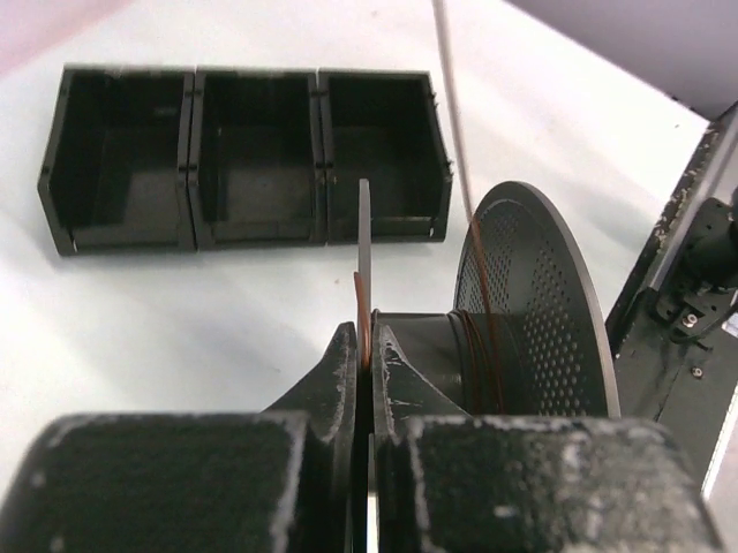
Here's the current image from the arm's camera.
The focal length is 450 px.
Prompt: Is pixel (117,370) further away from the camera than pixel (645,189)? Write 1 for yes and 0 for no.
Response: 0

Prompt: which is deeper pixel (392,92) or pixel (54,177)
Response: Pixel (392,92)

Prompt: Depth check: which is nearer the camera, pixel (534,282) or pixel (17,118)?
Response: Pixel (534,282)

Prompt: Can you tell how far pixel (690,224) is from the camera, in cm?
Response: 54.0 cm

